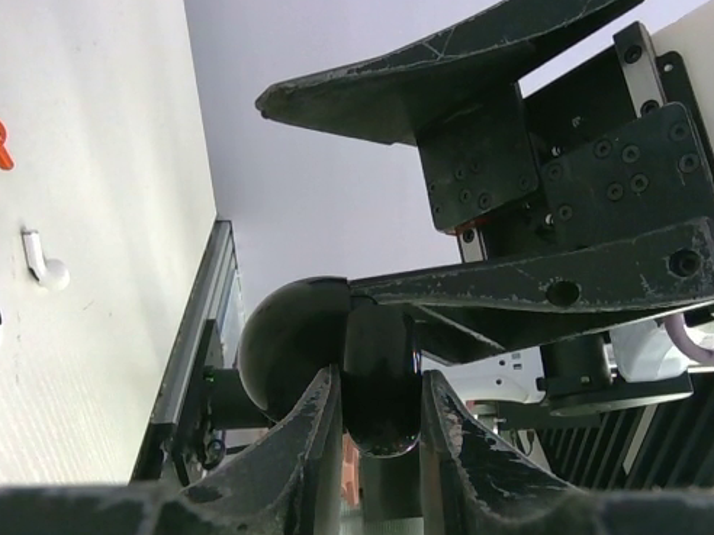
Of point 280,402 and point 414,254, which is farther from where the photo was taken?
point 414,254

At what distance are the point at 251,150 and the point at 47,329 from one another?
516 mm

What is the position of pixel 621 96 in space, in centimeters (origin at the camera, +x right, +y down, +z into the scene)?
(9.0, -5.8, 18.9)

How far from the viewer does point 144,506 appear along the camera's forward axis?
33 millimetres

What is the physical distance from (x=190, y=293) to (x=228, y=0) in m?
0.340

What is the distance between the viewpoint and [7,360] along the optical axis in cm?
25.0

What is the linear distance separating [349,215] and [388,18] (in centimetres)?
26.8

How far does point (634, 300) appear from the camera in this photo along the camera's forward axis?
152 millimetres

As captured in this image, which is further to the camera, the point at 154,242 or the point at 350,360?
the point at 154,242

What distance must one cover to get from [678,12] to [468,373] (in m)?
0.541

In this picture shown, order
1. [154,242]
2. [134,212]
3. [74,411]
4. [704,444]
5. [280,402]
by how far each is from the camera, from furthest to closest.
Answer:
[704,444], [154,242], [134,212], [74,411], [280,402]

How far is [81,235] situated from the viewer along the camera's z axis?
1.090ft

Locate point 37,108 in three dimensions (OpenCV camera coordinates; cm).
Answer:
(-15.6, -7.8, 29.0)

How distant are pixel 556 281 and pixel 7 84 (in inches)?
9.95

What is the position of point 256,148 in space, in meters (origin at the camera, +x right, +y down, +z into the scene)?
(-0.132, -0.156, 0.766)

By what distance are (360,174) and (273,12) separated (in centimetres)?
22.9

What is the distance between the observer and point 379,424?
0.127m

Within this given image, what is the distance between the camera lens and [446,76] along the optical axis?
0.188m

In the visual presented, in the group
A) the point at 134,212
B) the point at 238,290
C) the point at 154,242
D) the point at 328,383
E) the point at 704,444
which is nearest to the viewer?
the point at 328,383

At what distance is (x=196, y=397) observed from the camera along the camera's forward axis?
52.8 cm

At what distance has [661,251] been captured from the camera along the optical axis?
15.1 centimetres

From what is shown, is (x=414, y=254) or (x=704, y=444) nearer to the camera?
(x=414, y=254)

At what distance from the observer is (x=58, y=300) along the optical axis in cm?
29.9
